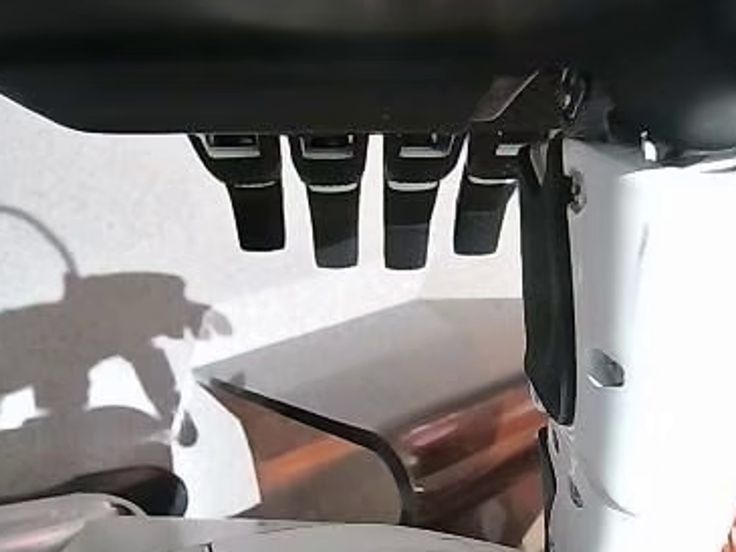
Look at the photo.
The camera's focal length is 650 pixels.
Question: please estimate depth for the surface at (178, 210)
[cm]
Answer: 62.6 cm

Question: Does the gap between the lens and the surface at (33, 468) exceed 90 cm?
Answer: nope

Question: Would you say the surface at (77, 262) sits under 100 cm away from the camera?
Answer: yep

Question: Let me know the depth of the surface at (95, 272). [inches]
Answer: 23.0 in

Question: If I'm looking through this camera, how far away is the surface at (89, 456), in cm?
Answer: 55.4 cm

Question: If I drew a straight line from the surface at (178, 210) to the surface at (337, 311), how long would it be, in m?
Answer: 0.183 m

